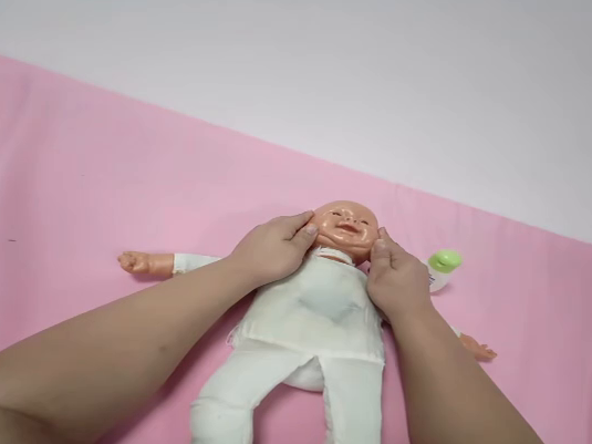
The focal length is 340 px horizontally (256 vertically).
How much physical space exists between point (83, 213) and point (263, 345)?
0.345 metres

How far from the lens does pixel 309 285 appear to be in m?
0.374

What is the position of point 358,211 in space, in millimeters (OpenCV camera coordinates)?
(85, -16, 468)

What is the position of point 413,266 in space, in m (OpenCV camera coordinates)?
(0.138, 0.070, 0.389)

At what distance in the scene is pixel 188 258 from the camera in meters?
0.410

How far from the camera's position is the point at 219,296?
0.331 m

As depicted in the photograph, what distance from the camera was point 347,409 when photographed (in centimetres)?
26.1

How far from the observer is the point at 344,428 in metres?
0.248

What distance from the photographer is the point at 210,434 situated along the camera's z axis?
231mm

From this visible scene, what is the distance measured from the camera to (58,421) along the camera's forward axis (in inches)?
8.00

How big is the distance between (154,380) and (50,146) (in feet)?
1.761

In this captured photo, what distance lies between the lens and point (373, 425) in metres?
0.255

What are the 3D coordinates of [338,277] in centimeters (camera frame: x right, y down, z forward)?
(5.0, 8.7, 39.1)

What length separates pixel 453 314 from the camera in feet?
1.704
